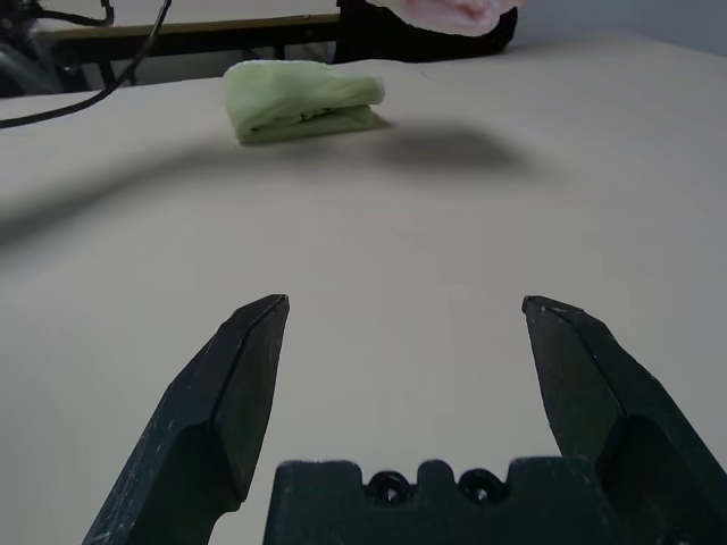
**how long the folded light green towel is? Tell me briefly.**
That's around 7.2 inches.

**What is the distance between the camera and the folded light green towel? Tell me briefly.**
Maybe 19.5 inches.

